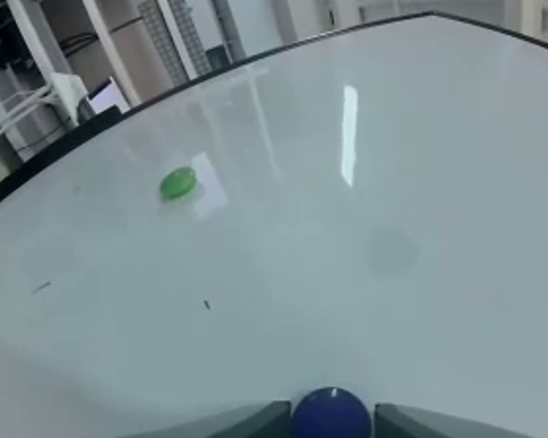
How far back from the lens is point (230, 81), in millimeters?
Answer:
380
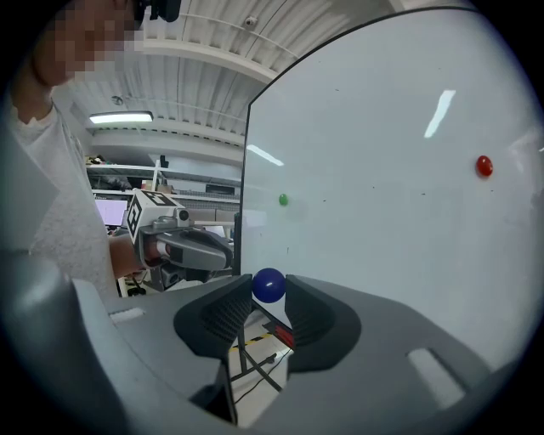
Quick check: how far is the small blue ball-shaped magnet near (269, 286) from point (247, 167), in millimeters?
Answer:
487
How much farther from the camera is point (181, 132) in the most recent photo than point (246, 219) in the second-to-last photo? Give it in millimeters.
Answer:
1639
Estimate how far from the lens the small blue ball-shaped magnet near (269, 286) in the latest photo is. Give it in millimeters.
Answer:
98
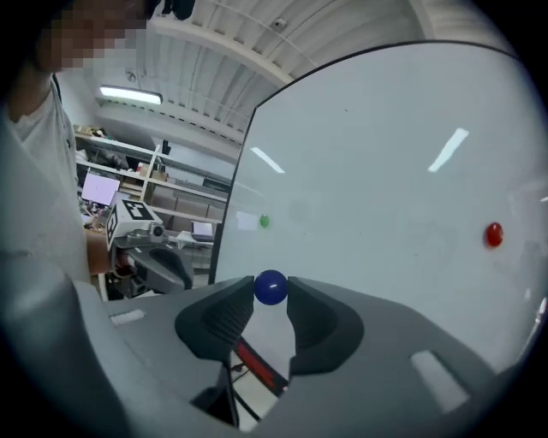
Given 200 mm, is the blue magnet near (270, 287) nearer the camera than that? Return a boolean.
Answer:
True
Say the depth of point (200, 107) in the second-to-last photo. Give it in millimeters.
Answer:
1452
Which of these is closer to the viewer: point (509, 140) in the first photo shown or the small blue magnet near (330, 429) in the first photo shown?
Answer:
small blue magnet near (330, 429) in the first photo shown
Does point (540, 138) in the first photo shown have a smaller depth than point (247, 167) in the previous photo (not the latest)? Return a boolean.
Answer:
True
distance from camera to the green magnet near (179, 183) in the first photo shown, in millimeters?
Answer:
226
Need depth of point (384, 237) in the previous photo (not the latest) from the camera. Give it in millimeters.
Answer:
167
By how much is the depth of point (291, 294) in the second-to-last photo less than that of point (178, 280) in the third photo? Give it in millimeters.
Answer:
39
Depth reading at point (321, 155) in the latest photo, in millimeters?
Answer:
239
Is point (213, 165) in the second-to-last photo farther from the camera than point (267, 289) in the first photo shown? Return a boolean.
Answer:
True
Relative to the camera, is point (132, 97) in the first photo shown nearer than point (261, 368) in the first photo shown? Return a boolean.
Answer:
False
